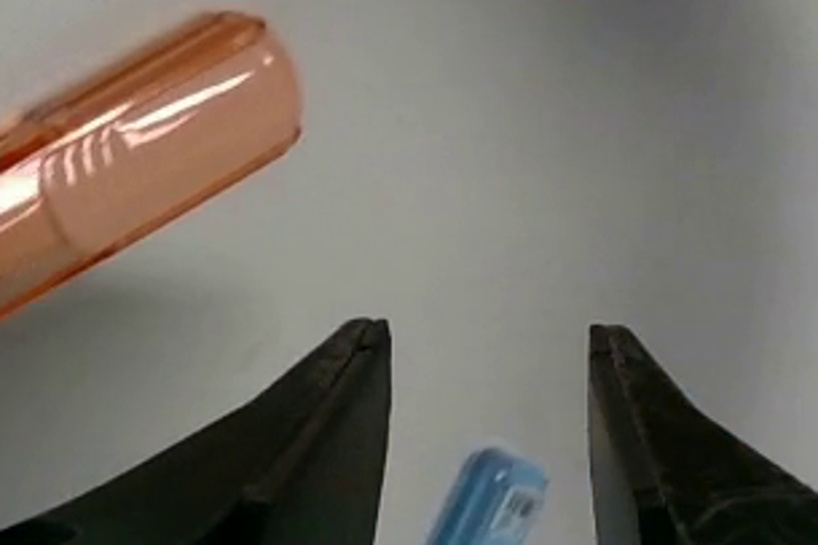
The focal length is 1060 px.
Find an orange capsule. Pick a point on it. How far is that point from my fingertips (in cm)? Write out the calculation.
Where the fingertips would meet: pixel (486, 346), depth: about 14.9 cm
Orange capsule: pixel (76, 178), depth: about 16.1 cm
Forward = object depth - fingertip depth = 16.1 - 14.9 = 1.2 cm
Right of the fingertips: about -6.3 cm
Down from the fingertips: about -2.4 cm
Distance = sqrt(forward^2 + right^2 + down^2) = sqrt(1.2^2 + (-6.3)^2 + (-2.4)^2) = 6.8 cm
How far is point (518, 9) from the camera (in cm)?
24.6
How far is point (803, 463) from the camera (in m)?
0.485
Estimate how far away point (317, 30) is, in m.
0.202
